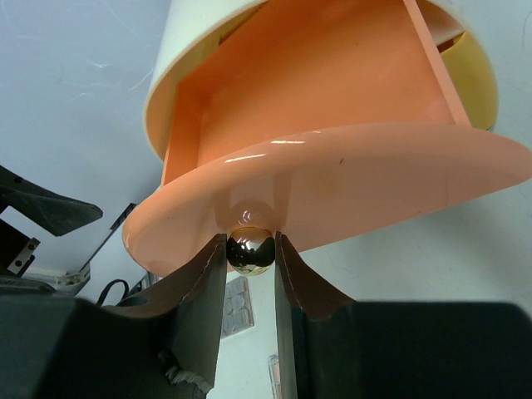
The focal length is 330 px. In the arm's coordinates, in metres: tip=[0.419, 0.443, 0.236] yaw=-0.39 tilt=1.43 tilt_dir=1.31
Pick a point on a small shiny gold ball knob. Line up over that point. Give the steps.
Small shiny gold ball knob: pixel (250, 251)
Where the gripper would land: (252, 240)
Gap right in the image ≈ 0.004 m
Gap up in the image ≈ -0.008 m
Image right, in the arm's axes = (cos(yaw), sin(yaw)) = (cos(-0.39), sin(-0.39)) = (0.925, -0.380)
Image up, in the arm's axes = (-sin(yaw), cos(yaw)) = (0.380, 0.925)
Move = gap right × image right + gap up × image up = 0.004 × (0.925, -0.380) + (-0.008) × (0.380, 0.925) = (0.001, -0.009) m
New position = tip + move = (0.419, 0.443) + (0.001, -0.009) = (0.420, 0.434) m
Length of the move = √(0.001² + (-0.009)²) = 0.009 m
Lined up already (within 0.02 m)? 0.009 < 0.02, so yes
